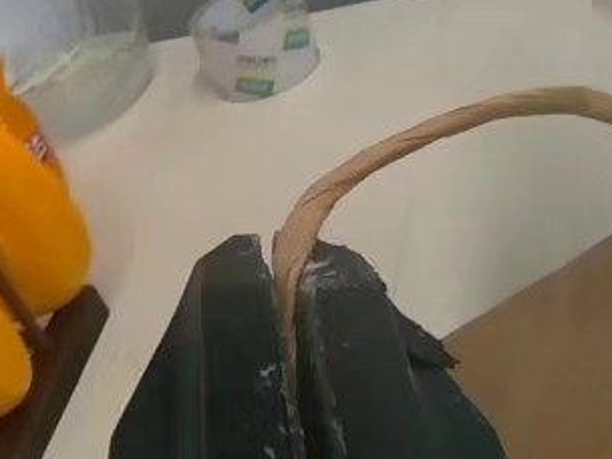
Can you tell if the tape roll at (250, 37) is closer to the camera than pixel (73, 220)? no
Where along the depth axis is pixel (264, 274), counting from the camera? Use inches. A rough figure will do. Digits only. 3
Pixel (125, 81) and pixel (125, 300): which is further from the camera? pixel (125, 81)
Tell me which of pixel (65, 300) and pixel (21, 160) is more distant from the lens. pixel (65, 300)
